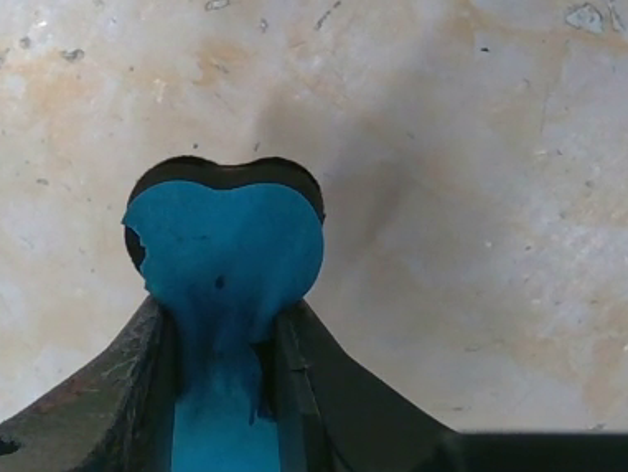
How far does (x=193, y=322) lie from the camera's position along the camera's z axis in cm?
13.1

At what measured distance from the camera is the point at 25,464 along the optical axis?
6.7 centimetres

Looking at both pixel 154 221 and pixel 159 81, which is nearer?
pixel 154 221

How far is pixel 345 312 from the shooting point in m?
0.191

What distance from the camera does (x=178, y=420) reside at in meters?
0.140

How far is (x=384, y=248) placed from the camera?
0.605ft

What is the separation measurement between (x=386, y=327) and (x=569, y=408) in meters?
0.050

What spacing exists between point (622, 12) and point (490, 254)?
62 millimetres

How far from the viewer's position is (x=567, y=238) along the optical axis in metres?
0.176

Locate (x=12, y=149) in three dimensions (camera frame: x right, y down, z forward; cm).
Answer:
(-8.7, -2.5, 19.6)

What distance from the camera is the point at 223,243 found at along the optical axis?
0.125 metres

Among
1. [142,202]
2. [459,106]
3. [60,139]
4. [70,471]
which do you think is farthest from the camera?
[60,139]

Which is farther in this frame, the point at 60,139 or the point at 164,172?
the point at 60,139

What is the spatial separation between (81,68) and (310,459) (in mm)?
137

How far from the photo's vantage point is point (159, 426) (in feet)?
0.351

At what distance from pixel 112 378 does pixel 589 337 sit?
4.96 inches

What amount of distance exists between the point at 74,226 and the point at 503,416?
0.128 meters

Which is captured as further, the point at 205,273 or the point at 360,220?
the point at 360,220

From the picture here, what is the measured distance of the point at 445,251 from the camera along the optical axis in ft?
0.596

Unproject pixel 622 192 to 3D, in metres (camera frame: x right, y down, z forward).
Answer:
(0.071, -0.010, 0.170)

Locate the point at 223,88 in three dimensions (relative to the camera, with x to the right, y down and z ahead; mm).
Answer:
(-24, -38, 180)

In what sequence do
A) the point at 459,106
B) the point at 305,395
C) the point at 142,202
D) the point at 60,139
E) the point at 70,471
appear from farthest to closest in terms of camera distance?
the point at 60,139 → the point at 459,106 → the point at 142,202 → the point at 305,395 → the point at 70,471

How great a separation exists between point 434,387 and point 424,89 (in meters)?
0.078
